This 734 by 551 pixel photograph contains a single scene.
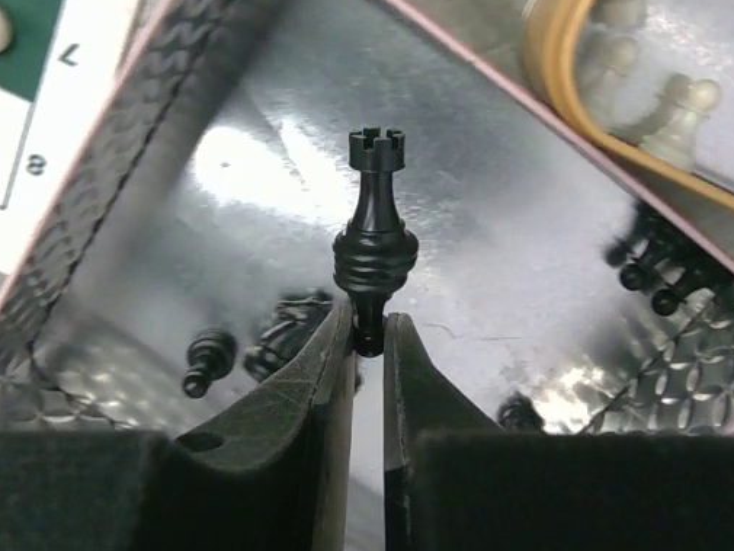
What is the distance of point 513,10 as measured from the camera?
0.171 meters

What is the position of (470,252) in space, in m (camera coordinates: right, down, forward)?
(0.032, -0.007, 0.196)

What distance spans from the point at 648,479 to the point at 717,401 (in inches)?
6.37

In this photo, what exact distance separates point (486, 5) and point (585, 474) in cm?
16.5

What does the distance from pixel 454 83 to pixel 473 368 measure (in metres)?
0.093

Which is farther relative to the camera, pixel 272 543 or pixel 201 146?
pixel 201 146

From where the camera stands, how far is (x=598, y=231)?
0.624 ft

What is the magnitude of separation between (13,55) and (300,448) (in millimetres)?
171

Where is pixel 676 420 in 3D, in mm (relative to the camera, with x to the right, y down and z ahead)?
(90, 42, 180)

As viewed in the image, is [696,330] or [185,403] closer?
[696,330]

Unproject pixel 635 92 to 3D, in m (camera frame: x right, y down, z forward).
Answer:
(0.076, -0.052, 0.173)

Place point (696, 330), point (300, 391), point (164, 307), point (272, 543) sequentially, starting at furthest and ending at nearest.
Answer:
1. point (164, 307)
2. point (696, 330)
3. point (300, 391)
4. point (272, 543)

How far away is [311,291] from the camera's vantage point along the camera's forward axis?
20.5 centimetres

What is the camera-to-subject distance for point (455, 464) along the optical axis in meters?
0.033

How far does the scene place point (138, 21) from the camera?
18.1 centimetres

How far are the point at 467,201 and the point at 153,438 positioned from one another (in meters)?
0.164

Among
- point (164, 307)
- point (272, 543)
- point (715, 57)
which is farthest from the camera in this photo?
point (164, 307)

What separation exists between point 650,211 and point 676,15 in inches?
2.19

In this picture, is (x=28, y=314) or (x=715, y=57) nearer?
(x=715, y=57)

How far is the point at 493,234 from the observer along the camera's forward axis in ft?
0.634

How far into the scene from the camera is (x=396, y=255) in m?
0.132

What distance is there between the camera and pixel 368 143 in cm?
12.6

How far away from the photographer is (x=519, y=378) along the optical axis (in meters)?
0.211
